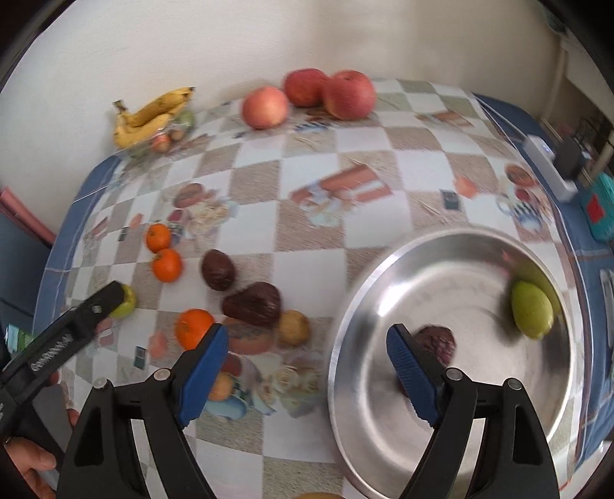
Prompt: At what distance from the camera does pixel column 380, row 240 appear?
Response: Looks like 207 mm.

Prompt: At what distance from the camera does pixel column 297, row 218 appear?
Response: Looks like 232 mm.

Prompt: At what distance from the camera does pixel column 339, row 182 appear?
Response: Looks like 237 mm.

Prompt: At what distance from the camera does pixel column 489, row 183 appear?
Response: Looks like 203 mm.

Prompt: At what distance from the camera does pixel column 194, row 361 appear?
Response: Looks like 78 mm.

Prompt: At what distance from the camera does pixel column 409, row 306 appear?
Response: Looks like 176 mm.

